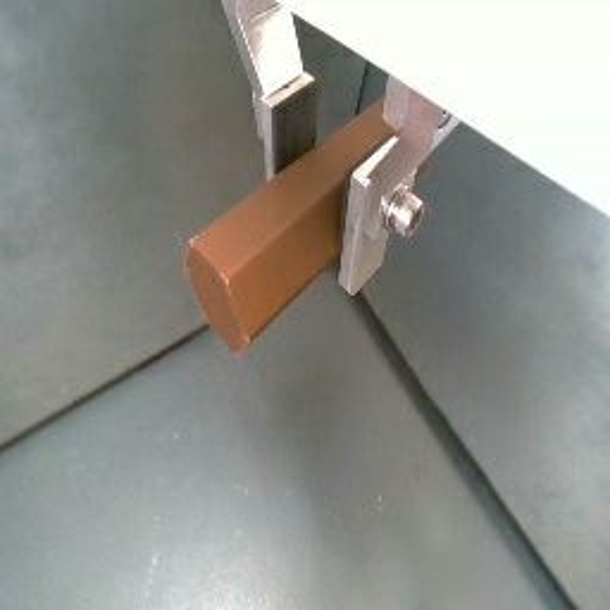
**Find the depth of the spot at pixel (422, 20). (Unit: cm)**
7.1 centimeters

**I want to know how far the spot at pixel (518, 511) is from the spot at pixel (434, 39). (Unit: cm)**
19.9 centimeters

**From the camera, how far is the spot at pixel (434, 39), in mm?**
71 millimeters

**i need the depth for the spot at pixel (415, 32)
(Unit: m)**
0.073 meters

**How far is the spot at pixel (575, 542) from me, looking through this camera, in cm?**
18.4 centimeters

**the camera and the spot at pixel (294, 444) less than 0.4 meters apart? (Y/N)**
Y

